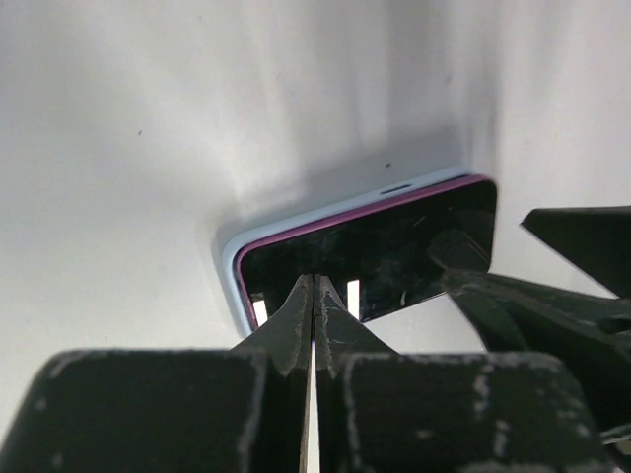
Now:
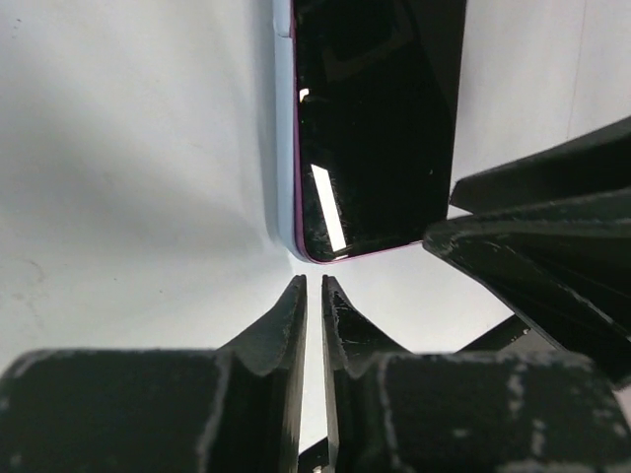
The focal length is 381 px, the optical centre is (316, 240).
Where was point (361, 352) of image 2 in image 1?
on the gripper
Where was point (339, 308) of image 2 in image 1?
on the gripper
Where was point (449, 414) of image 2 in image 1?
on the gripper
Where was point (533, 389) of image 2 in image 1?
on the gripper
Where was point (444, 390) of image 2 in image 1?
on the gripper
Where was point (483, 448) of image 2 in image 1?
on the gripper
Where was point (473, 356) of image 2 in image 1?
on the gripper
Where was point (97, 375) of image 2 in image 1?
on the gripper
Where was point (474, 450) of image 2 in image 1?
on the gripper
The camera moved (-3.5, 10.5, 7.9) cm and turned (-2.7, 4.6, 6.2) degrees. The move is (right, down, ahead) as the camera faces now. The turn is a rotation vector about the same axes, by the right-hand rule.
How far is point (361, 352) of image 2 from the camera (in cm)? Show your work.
Match in image 1: it moves with the camera, so can't triangulate
Depth by eye: about 7.6 cm
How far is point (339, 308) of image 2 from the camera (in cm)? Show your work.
Match in image 1: it moves with the camera, so can't triangulate
Depth by eye: about 10.6 cm
